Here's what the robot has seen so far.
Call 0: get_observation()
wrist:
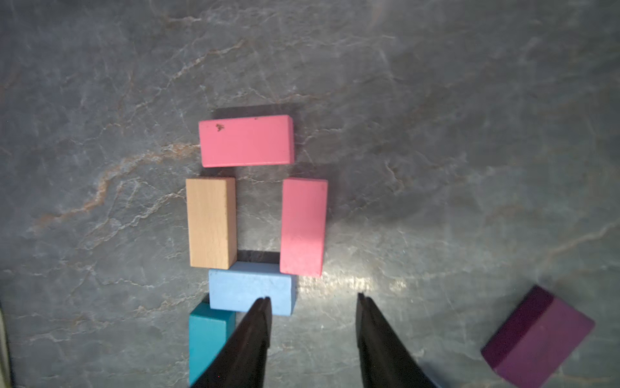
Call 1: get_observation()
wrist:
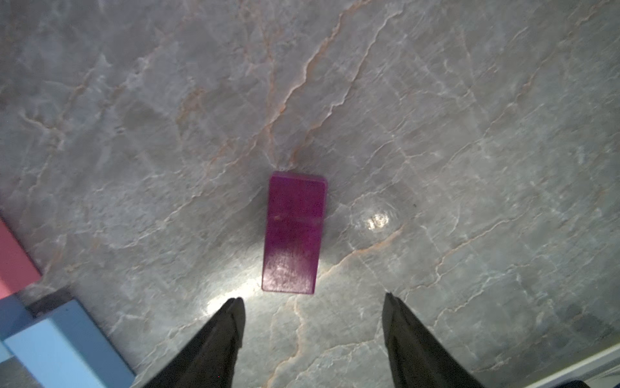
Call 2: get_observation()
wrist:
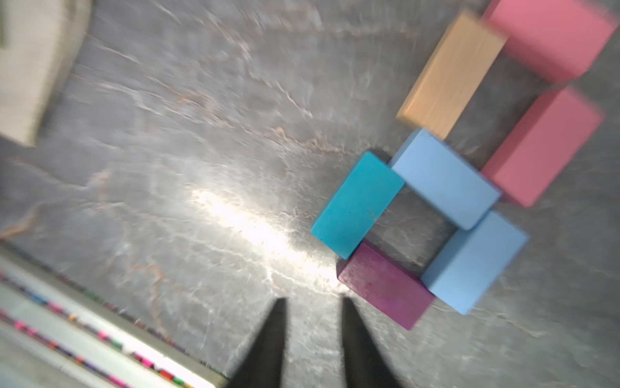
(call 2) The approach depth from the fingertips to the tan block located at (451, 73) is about 76 mm.
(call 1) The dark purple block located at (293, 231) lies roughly 36 mm from the fingertips.
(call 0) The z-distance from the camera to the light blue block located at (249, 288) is 153 mm.
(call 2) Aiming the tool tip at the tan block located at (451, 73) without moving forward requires 79 mm right and 88 mm up.
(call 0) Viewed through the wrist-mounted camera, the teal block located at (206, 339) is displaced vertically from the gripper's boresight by 77 mm down.
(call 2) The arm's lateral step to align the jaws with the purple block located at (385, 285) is 48 mm right.
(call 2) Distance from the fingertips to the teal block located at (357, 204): 65 mm.
